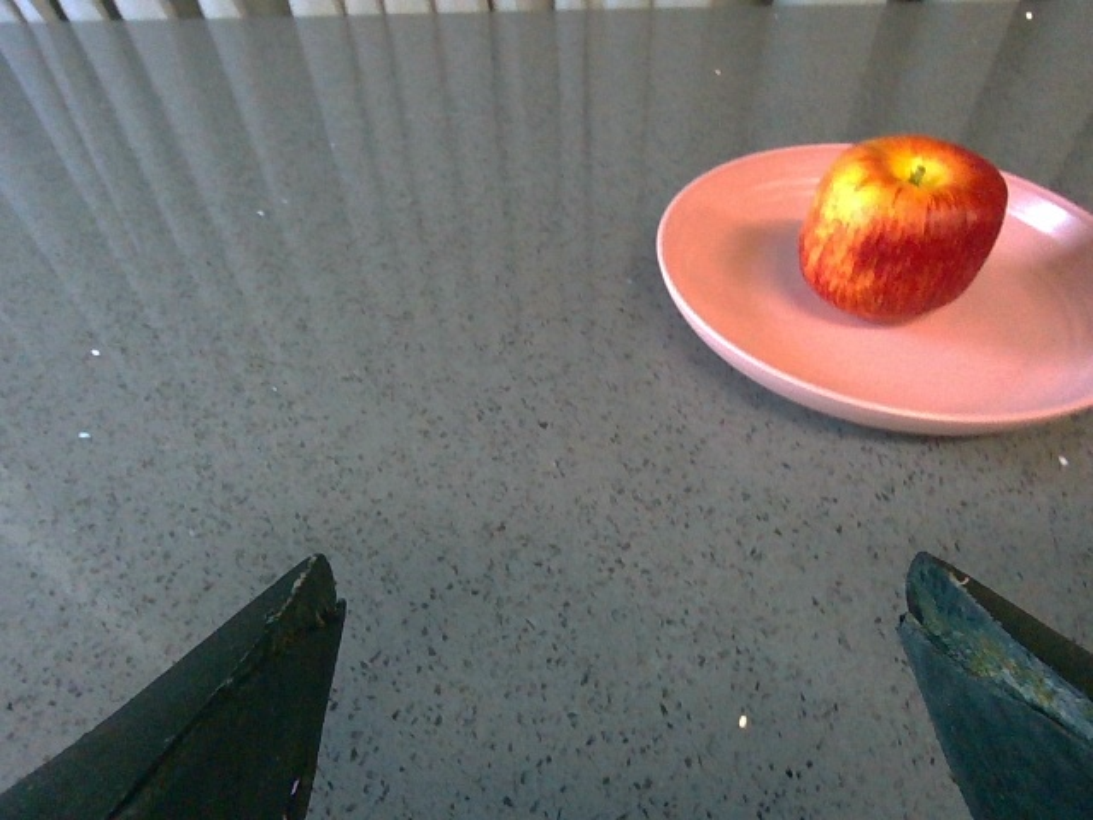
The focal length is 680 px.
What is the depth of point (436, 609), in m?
0.212
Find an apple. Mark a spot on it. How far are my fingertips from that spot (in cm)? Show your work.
Where the fingertips would meet: pixel (605, 564), depth ≈ 10.2 cm
Apple: pixel (900, 224), depth ≈ 24.5 cm
Ahead = object depth - fingertip depth = 24.5 - 10.2 = 14.3 cm
Right of the fingertips ≈ 12.0 cm
Down from the fingertips ≈ -9.2 cm
Straight-line distance = √(ahead² + right² + down²) = √(14.3² + 12.0² + (-9.2)²) = 20.8 cm
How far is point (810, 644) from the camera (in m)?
0.196
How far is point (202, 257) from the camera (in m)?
0.367
